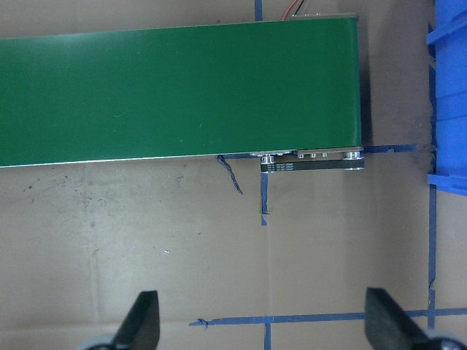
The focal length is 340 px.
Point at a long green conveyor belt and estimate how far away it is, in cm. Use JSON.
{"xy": [249, 87], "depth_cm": 39.9}
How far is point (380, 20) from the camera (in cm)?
46.2
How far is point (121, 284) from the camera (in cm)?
48.7
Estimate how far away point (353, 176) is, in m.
0.48
